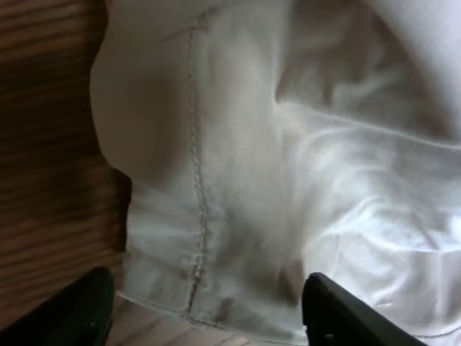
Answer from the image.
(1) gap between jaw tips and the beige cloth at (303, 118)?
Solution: roughly 6.6 centimetres
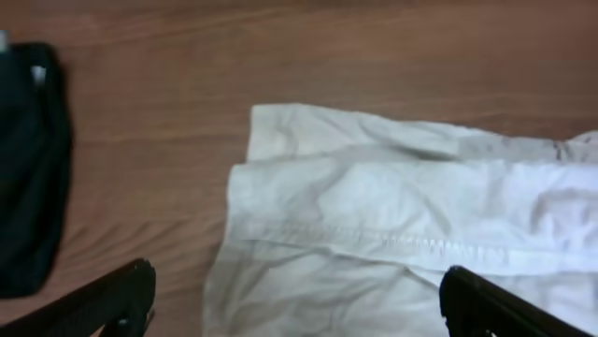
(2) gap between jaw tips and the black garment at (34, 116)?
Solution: roughly 33.7 centimetres
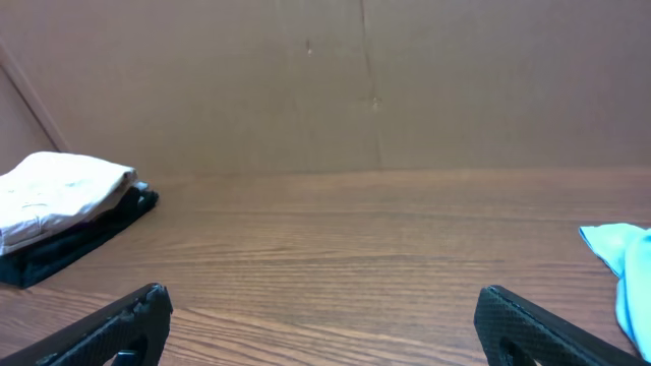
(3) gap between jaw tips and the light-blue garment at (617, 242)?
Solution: roughly 41.1 centimetres
